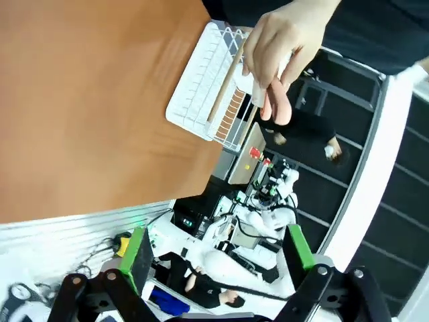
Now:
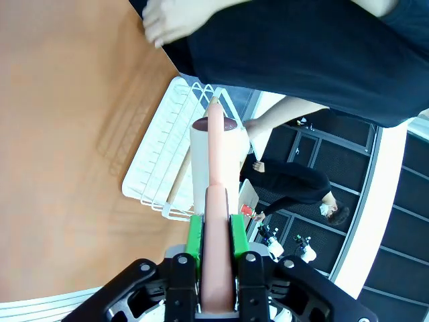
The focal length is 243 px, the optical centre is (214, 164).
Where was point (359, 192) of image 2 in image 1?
[362, 146]
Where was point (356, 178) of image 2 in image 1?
[359, 132]
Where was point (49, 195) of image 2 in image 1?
[111, 113]
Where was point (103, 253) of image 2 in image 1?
[144, 172]
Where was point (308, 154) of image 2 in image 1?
[314, 105]
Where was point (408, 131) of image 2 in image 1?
[414, 93]
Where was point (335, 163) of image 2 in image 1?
[340, 116]
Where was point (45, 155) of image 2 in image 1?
[113, 78]
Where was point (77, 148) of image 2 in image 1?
[136, 74]
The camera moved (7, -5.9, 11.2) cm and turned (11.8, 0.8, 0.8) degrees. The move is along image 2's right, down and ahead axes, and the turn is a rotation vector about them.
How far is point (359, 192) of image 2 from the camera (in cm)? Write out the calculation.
In image 1: (362, 146)
Lens distortion: too large to triangulate
Depth ≈ 406.0 cm
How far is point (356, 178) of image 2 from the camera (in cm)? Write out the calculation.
In image 1: (359, 132)
Lens distortion: too large to triangulate
Depth ≈ 413.5 cm
